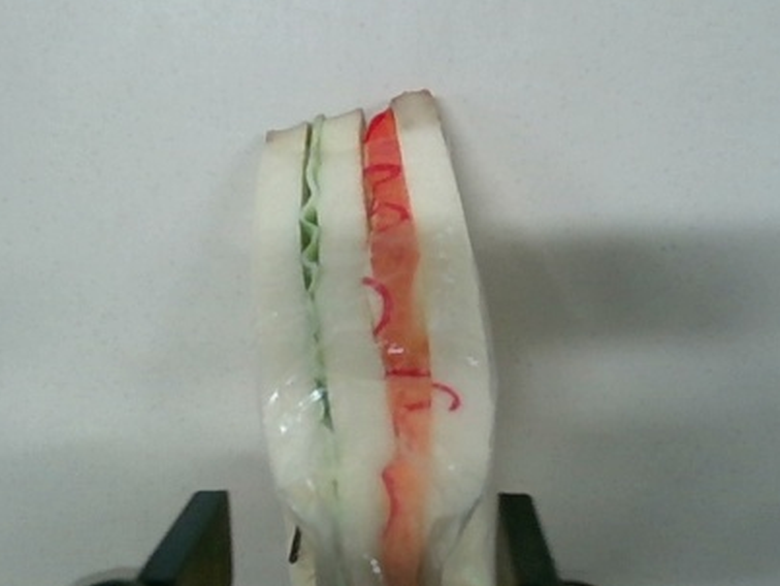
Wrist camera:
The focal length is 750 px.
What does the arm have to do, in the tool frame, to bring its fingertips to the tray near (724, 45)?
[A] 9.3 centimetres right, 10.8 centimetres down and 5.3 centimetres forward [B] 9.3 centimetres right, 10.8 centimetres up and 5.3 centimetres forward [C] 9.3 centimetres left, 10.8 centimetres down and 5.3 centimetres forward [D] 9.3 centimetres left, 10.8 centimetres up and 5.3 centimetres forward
B
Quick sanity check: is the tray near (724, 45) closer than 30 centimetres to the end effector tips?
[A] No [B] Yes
B
